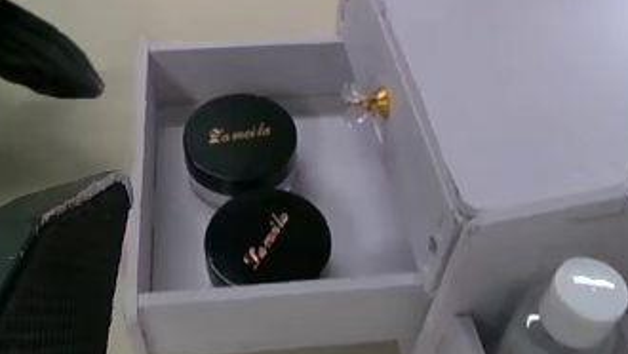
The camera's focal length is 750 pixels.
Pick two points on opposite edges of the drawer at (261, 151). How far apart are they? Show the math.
Real span ~ 14.7 cm
Edges: (252, 45), (279, 348)
Span in pixels = sqrt((279 - 252)**2 + (348 - 45)**2) = 304 px
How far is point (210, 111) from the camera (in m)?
0.367
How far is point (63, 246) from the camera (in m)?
0.078
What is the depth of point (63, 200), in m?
0.084
